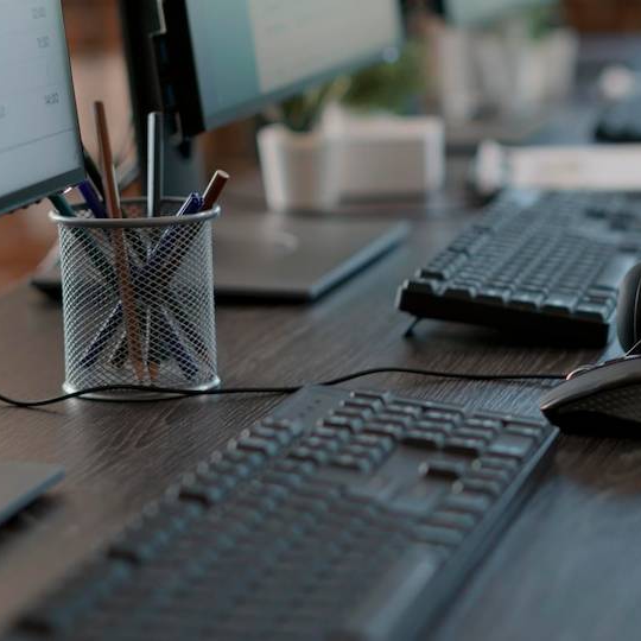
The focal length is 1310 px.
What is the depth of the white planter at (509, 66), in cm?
211.1
